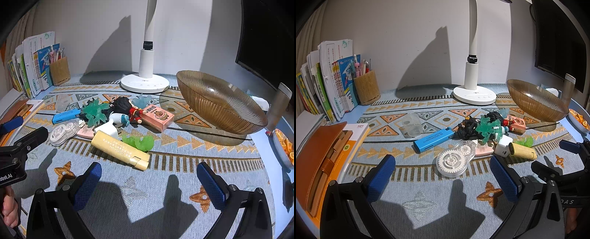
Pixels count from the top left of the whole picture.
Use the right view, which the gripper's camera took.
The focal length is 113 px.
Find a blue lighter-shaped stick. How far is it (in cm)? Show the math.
Pixel: (433, 140)
Edge pixels: (415, 147), (453, 131)
Apparent size = sqrt((453 - 415)**2 + (147 - 131)**2) = 41 px
True size ~ 7.8 cm
Depth = focal length * true size / apparent size = 113 * 7.8 / 41 = 21.5 cm
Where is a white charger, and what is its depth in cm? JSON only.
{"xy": [503, 147], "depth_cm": 16.7}
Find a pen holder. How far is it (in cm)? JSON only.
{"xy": [366, 90], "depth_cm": 34.0}
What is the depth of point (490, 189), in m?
0.131
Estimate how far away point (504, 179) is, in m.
0.074
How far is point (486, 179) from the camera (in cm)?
14.5
